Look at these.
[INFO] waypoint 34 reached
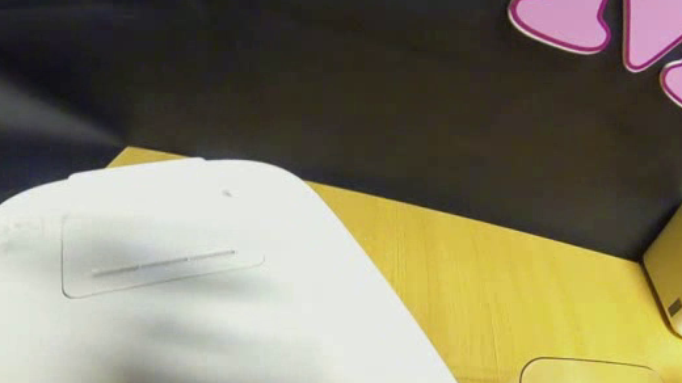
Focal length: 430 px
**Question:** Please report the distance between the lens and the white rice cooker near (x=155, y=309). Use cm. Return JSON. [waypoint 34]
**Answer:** {"answer_cm": 17.5}

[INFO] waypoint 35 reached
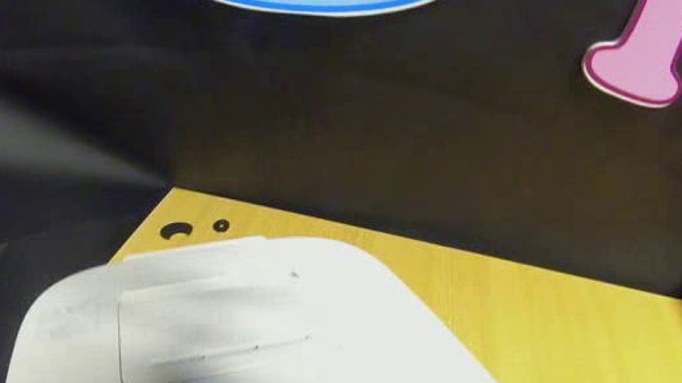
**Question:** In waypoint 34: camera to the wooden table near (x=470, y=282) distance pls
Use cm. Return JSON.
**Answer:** {"answer_cm": 52.8}

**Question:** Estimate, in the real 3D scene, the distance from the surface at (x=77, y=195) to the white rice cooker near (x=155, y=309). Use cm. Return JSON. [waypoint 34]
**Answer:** {"answer_cm": 12.9}

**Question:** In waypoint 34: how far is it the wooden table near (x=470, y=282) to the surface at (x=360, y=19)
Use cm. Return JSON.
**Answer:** {"answer_cm": 38.3}

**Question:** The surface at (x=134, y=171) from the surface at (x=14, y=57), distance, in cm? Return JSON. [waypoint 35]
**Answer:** {"answer_cm": 25.4}

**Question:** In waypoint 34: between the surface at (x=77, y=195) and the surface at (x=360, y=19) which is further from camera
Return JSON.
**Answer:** {"answer": "surface at (x=360, y=19)"}

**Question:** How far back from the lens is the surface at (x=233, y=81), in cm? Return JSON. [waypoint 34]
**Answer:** {"answer_cm": 44.9}

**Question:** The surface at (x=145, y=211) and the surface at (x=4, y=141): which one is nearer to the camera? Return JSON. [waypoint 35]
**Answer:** {"answer": "surface at (x=4, y=141)"}

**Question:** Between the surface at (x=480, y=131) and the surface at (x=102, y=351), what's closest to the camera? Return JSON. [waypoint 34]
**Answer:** {"answer": "surface at (x=102, y=351)"}

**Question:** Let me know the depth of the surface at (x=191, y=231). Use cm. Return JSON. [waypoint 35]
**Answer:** {"answer_cm": 54.3}

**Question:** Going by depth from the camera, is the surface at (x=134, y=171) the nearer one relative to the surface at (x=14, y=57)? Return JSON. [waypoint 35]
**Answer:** {"answer": false}

